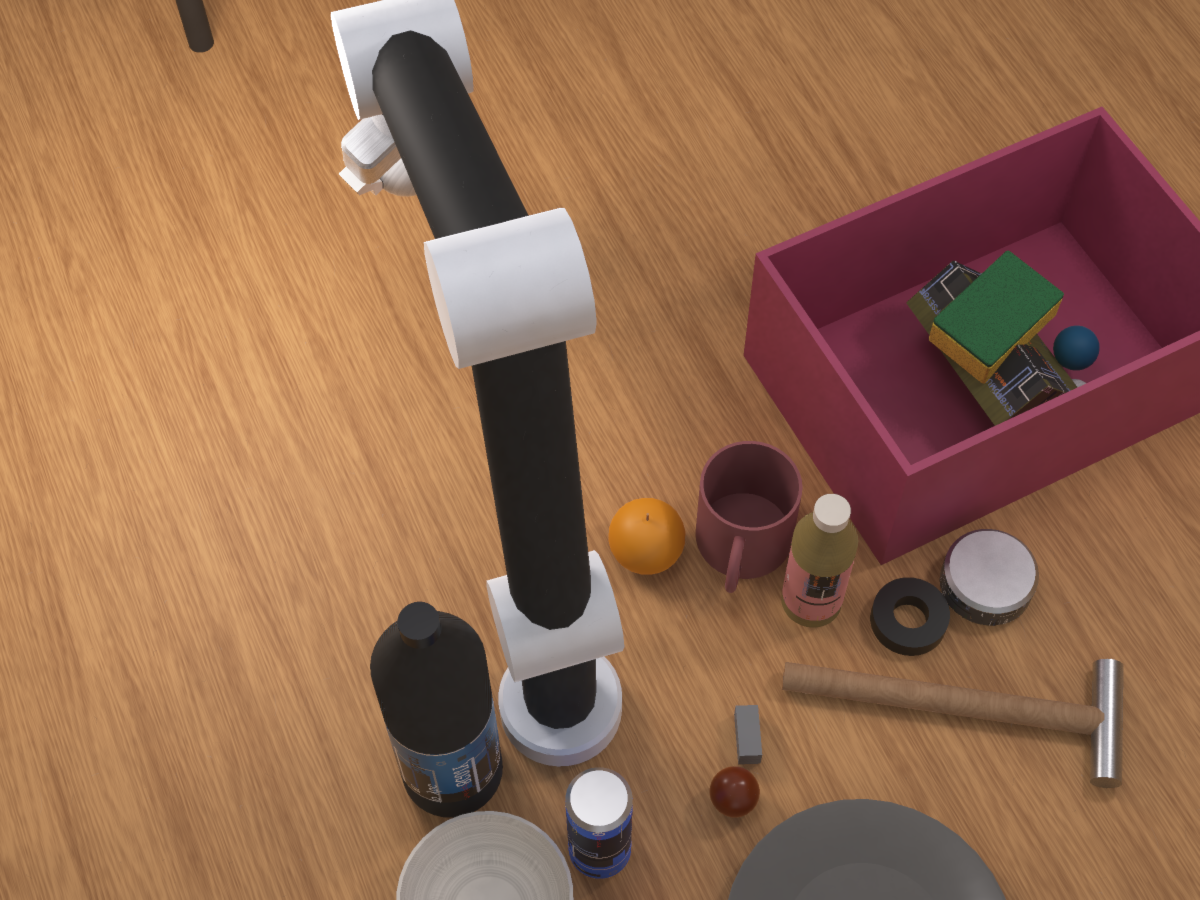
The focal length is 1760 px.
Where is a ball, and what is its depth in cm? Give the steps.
Location: (734, 791)
Edges: (717, 774), (752, 809)
Span in pixels = √((752 - 717)² + (809 - 774)²) = 49 px
True span ≈ 4.1 cm
Depth = focal length × true span / span in pixels = 1760 × 4.1 / 49 = 147.3 cm
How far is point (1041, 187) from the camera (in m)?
1.736
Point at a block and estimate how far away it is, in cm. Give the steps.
Location: (748, 734)
Edges: (745, 705), (750, 763)
Span in pixels = √((750 - 745)² + (763 - 705)²) = 58 px
True span ≈ 5.1 cm
Depth = focal length × true span / span in pixels = 1760 × 5.1 / 58 = 154.8 cm
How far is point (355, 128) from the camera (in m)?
1.461
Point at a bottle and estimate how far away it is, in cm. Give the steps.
Location: (820, 563)
Edges: (790, 552), (851, 568)
Span in pixels = √((851 - 790)² + (568 - 552)²) = 63 px
True span ≈ 5.3 cm
Depth = focal length × true span / span in pixels = 1760 × 5.3 / 63 = 148.1 cm
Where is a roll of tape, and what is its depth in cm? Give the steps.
Location: (900, 633)
Edges: (873, 602), (945, 631)
Span in pixels = √((945 - 873)² + (631 - 602)²) = 78 px
True span ≈ 6.9 cm
Depth = focal length × true span / span in pixels = 1760 × 6.9 / 78 = 155.7 cm
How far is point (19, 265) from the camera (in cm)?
180.2
